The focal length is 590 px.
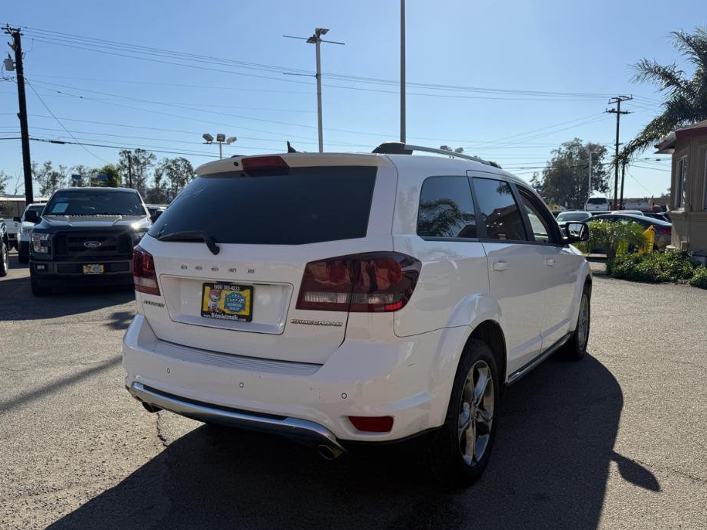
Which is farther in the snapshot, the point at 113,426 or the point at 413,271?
the point at 113,426

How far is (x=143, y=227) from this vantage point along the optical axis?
10200 mm

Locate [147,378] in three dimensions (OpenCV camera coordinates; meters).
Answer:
(-1.11, 0.61, 3.21)

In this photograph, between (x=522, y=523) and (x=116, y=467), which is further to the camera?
(x=116, y=467)

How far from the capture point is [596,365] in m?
5.84

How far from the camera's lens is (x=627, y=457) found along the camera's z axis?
12.0 feet

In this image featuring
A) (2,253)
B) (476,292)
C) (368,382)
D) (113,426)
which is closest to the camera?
(368,382)

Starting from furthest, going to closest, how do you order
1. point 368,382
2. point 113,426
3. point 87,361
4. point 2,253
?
point 2,253 → point 87,361 → point 113,426 → point 368,382

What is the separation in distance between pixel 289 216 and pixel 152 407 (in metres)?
1.33

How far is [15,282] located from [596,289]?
459 inches

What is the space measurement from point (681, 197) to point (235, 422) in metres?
16.9

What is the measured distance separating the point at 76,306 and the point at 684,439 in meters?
8.23

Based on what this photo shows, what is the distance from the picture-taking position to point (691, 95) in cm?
2135

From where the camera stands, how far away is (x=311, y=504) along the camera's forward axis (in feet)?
10.1

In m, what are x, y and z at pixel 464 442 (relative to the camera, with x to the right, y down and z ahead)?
(0.61, 0.97, 3.25)

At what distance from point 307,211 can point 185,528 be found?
1.64m

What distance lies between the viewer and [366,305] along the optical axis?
267cm

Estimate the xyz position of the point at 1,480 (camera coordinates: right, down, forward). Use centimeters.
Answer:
(-197, 121, 333)

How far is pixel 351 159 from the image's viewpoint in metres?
3.07

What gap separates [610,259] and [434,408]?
42.6 feet

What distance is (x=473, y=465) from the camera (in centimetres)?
329

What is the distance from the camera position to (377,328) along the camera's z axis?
267cm
